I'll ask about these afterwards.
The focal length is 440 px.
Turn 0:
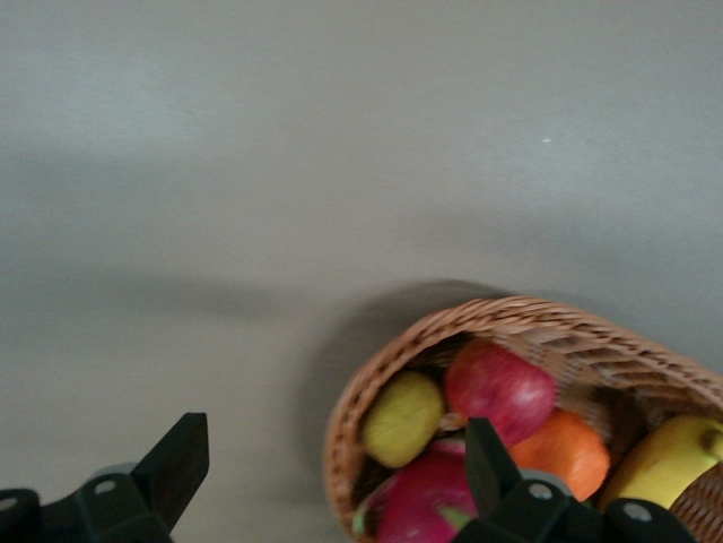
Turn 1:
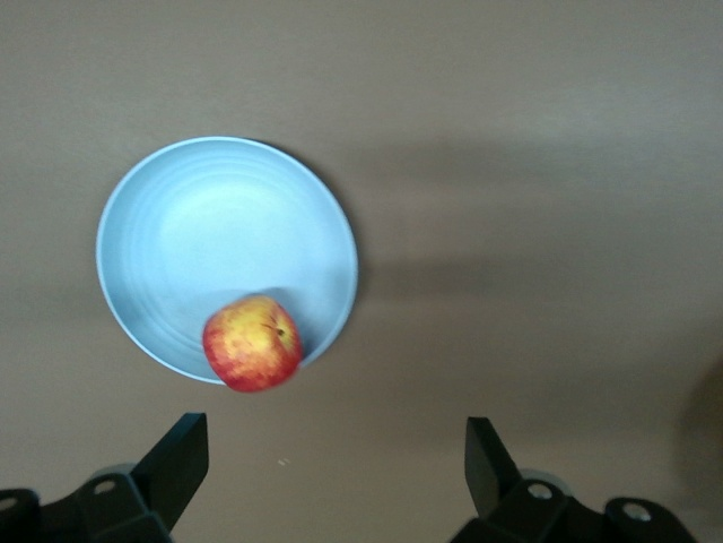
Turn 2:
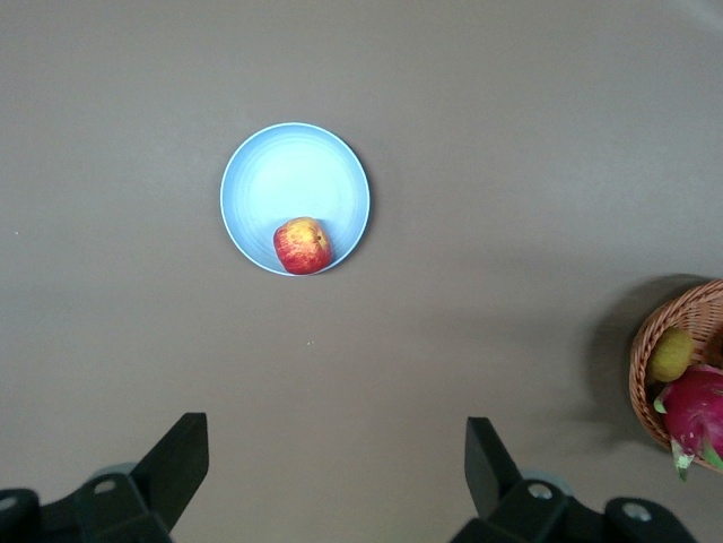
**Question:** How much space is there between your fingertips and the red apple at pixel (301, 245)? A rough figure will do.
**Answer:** Around 391 millimetres to the red apple at pixel (301, 245).

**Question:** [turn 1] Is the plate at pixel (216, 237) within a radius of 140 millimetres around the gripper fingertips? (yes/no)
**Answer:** No.

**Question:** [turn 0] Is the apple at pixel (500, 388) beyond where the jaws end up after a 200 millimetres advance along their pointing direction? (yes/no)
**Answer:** No.

